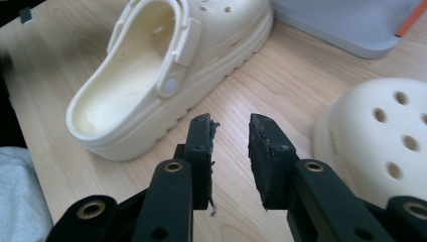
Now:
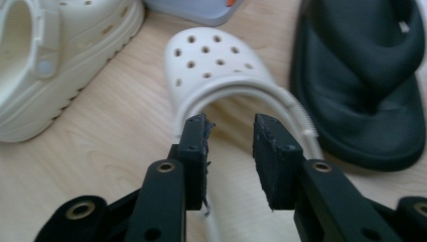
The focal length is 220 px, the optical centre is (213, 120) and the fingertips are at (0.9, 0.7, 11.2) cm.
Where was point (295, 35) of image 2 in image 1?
out of view
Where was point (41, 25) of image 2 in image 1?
[184, 37]
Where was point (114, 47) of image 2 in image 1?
[235, 63]
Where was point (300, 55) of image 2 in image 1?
out of view
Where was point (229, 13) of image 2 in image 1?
[394, 46]
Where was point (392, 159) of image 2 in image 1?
out of view
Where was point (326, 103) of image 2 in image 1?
out of view
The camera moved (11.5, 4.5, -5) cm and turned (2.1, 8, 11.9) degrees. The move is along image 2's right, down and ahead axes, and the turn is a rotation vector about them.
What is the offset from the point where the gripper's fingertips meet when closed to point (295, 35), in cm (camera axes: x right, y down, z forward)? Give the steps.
Match in image 1: out of view, so can't triangulate
Depth ≈ 25.6 cm
Right of the camera ≈ 9.7 cm
Down from the camera ≈ -10.0 cm
Offset = (right, down, depth) − fingertips = (9.7, -10.0, 25.6) − (0.9, 0.7, 11.2) = (8.8, -10.7, 14.4) cm
If I closed now, would that point be between the fingertips? no
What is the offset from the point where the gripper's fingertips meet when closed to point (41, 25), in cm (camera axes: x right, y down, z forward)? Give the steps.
Match in image 1: (184, 37)
Lens distortion: small
Without the rotation = (184, 37) rotated by (-2.1, -8, -11.9) degrees = (136, 55)
Parallax in x = 136 − 41 = 95 px
Pixels from centre = 136 − 213 = -77 px
Depth = (focal length × move right − pixels from centre × move ahead) / parallax = (220 × 11.5 − (-77) × (-5)) / 95 = (2530 − 385) / 95 = 2145 / 95 = 22.6 cm
Right of the camera = (x − centre x) × depth / focal length = (41 − 213) × 22.6 / 220 = -17.7 cm
Down from the camera = (y − centre y) × depth / focal length = (25 − 120) × 22.6 / 220 = -9.8 cm
Offset = (right, down, depth) − fingertips = (-17.7, -9.8, 22.6) − (0.9, 0.7, 11.2) = (-18.6, -10.5, 11.4) cm
If I closed now, would that point be between the fingertips? no
